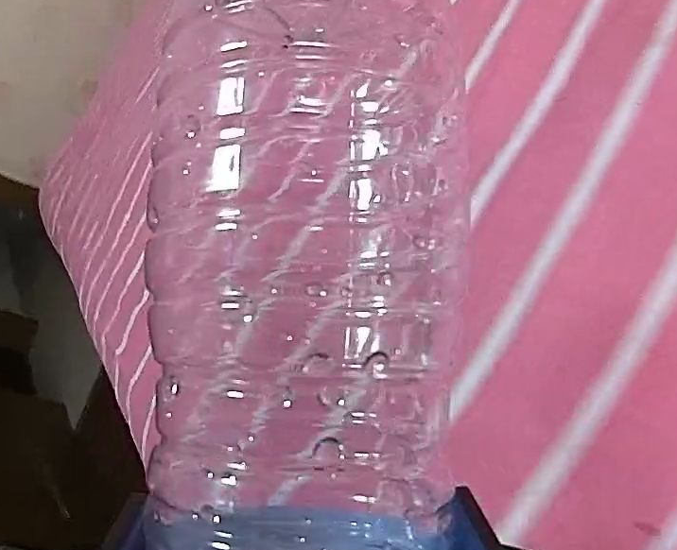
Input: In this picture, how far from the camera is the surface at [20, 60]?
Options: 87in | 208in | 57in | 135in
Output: 57in
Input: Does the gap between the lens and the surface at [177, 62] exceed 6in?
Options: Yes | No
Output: No
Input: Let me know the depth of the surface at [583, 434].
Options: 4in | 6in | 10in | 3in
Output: 10in
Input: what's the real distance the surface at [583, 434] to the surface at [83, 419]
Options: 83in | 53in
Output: 83in
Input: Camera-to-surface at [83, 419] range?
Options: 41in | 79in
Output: 79in
